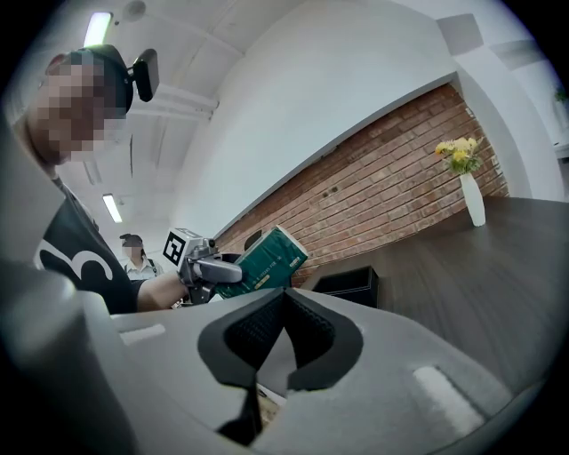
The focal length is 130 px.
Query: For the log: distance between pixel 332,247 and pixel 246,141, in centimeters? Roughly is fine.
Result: 106 centimeters
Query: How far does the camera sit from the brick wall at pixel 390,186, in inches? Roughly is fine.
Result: 24 inches
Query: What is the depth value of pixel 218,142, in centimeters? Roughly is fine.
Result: 121 centimeters
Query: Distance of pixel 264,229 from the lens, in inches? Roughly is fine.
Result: 48 inches
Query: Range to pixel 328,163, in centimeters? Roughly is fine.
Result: 78 centimeters
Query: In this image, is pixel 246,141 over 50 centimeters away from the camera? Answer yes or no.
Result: yes
